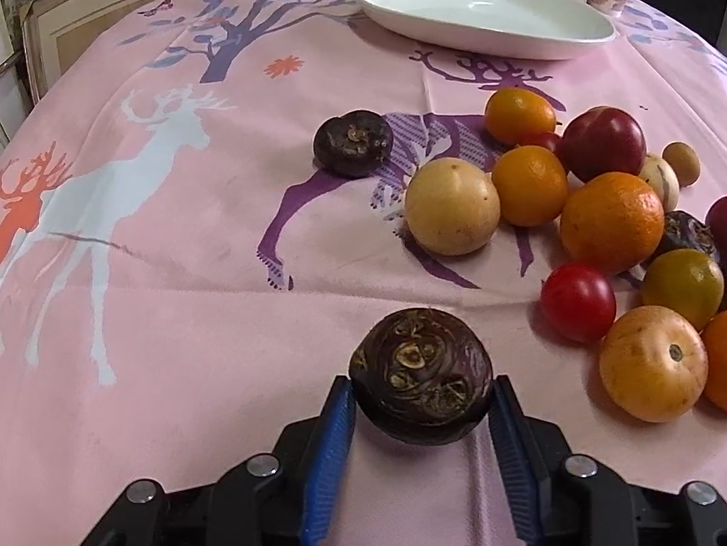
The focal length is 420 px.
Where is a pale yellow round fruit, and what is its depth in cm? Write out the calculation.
Position in the image: (450, 201)
Opposite edges: (452, 158), (452, 255)
Span in pixels = 255 - 158 = 97 px
Actual span ~ 3.9 cm
Depth = focal length * actual span / span in pixels = 420 * 3.9 / 97 = 16.9 cm
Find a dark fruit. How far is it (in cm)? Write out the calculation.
Position in the image: (420, 372)
Opposite edges: (373, 327), (473, 427)
Span in pixels = sqrt((473 - 373)**2 + (427 - 327)**2) = 141 px
Actual span ~ 4.0 cm
Depth = focal length * actual span / span in pixels = 420 * 4.0 / 141 = 11.9 cm
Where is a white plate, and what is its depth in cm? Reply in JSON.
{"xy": [480, 13], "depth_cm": 36.5}
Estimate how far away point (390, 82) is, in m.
0.26
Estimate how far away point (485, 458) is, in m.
0.13
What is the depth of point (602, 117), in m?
0.17
